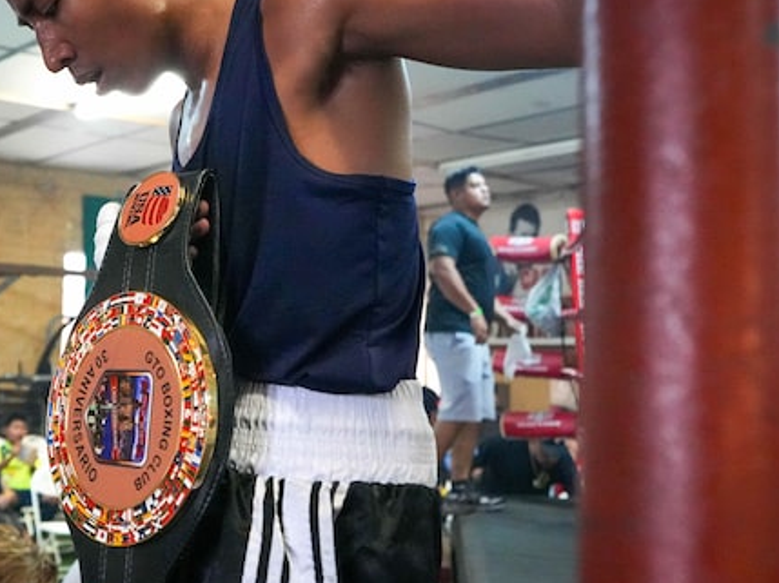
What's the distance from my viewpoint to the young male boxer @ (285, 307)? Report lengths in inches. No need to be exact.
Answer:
Roughly 47 in.
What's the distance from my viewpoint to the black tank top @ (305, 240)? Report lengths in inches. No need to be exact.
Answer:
Roughly 47 in.
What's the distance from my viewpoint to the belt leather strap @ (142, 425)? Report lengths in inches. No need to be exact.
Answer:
Roughly 46 in.
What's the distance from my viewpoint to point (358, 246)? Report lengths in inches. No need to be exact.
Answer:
Roughly 47 in.
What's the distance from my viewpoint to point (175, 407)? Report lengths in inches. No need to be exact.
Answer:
Roughly 45 in.
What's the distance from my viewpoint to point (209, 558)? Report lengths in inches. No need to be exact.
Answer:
Roughly 46 in.
